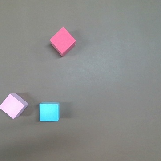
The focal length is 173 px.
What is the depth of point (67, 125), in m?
0.632
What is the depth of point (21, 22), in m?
0.587
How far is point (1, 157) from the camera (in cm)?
64.8
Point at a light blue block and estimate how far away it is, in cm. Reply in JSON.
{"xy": [49, 111], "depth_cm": 56.7}
